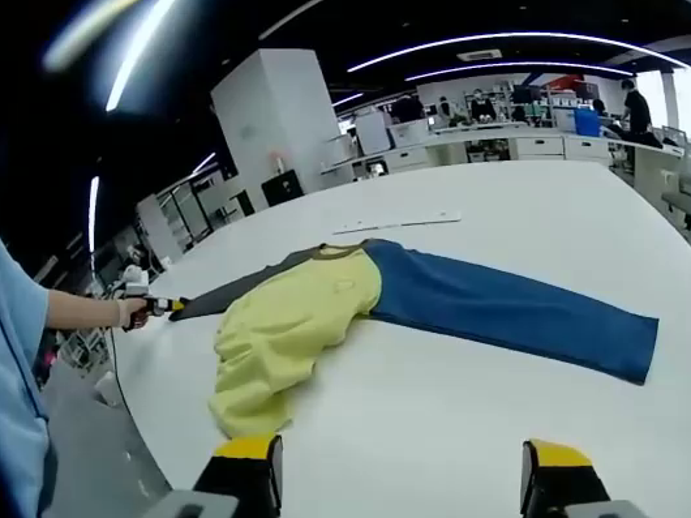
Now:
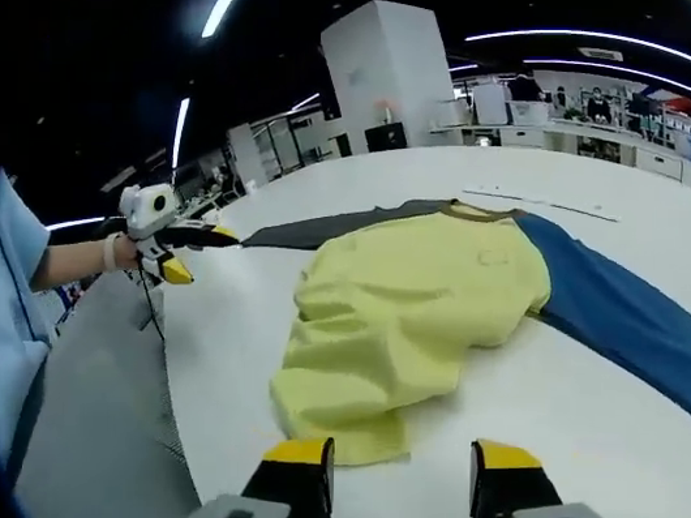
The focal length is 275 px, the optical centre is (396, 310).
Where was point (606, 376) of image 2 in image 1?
[420, 342]
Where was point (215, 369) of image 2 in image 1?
[173, 413]
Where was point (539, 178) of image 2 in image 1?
[399, 202]
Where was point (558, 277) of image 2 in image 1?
[388, 284]
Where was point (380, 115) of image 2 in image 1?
[273, 166]
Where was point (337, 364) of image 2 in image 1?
[242, 379]
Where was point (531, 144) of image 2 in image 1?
[415, 162]
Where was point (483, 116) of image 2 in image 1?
[367, 147]
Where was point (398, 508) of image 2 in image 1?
[289, 453]
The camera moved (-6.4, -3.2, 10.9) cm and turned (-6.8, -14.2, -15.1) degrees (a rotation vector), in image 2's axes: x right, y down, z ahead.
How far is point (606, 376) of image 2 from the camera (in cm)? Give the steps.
In image 1: (420, 342)
Lens distortion: too large to triangulate
Depth by eye ≈ 14.7 cm
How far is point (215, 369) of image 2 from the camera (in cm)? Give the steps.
In image 1: (173, 413)
Lens distortion: too large to triangulate
Depth by eye ≈ 23.7 cm
